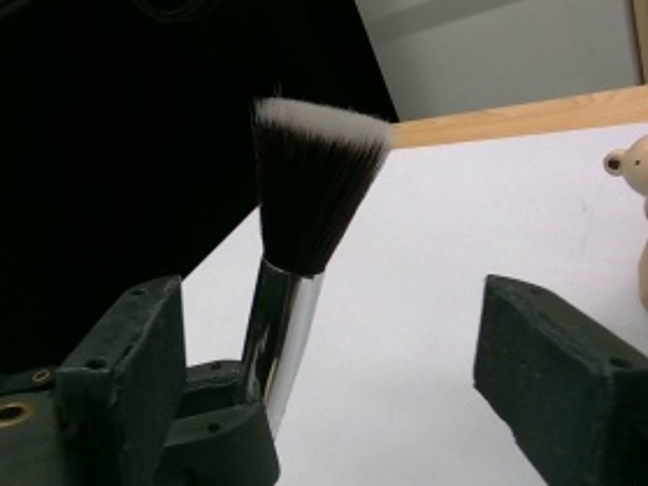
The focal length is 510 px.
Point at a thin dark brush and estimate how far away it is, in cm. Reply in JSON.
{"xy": [319, 145], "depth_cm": 9.1}
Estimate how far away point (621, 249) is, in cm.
28.4
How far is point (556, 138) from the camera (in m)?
0.396
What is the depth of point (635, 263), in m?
0.272
